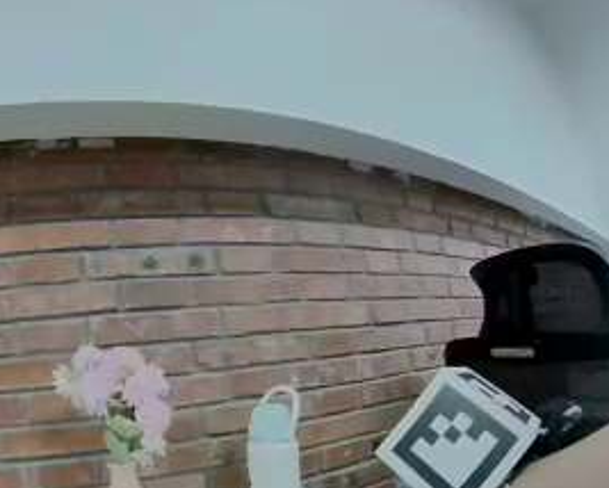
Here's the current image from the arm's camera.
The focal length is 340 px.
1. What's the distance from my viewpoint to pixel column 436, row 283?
About 966 millimetres from the camera.
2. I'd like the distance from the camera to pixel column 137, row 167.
Around 608 millimetres.
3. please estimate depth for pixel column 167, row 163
643 millimetres or so.
